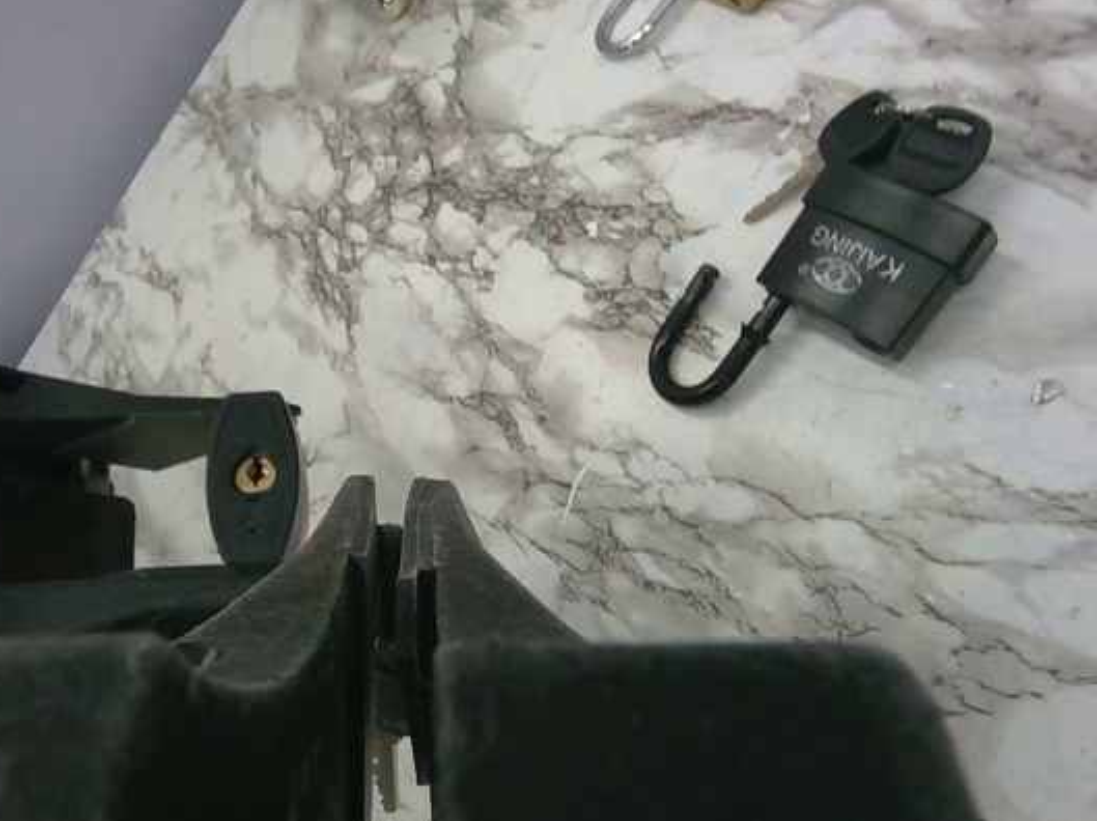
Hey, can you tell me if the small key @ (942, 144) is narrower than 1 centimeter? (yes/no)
No
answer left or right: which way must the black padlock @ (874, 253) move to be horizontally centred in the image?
Left
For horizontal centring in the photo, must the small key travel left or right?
Left
